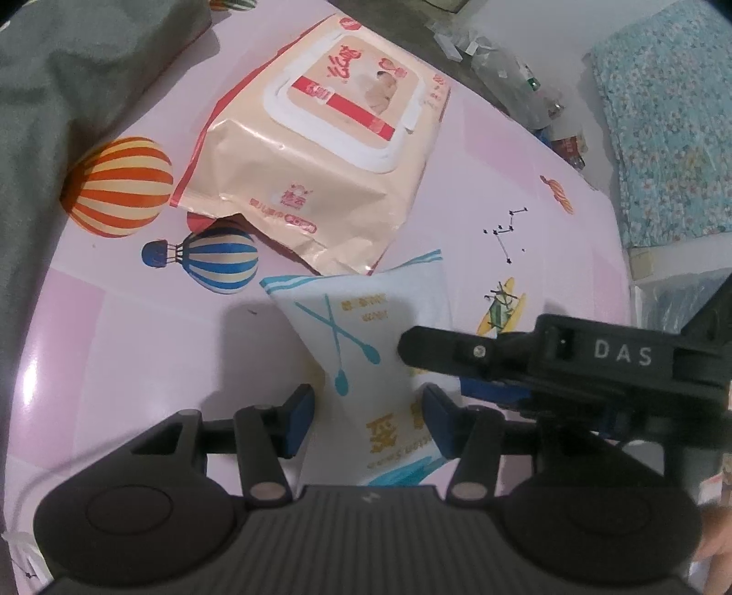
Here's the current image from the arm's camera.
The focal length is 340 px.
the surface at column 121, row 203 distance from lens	5.2 inches
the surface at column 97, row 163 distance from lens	4.8 inches
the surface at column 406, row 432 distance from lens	6.0 inches
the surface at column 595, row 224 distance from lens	14.6 inches
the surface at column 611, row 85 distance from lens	37.6 inches
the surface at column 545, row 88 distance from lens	49.8 inches
